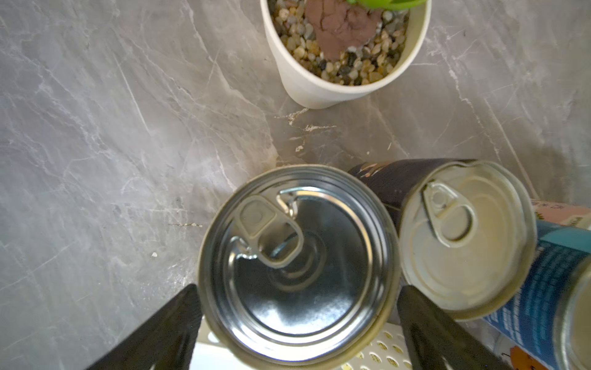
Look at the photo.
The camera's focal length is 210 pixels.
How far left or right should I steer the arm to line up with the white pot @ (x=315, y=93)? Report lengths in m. Right by 0.011 meters
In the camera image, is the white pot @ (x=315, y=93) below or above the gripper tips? Above
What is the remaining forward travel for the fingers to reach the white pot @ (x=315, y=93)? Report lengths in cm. 6.9 centimeters
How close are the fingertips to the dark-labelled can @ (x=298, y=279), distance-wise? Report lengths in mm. 10 millimeters
